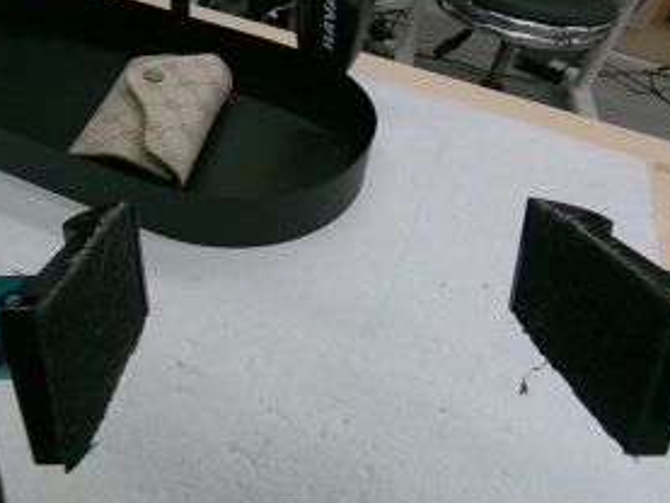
The point at (35, 417) and the point at (407, 168): which one is nearer to the camera?
Answer: The point at (35, 417)
The point at (475, 434) and the point at (192, 209): which one is nearer to the camera?
Answer: The point at (475, 434)
The point at (286, 477) and the point at (576, 42): which one is nearer to the camera?
Answer: The point at (286, 477)
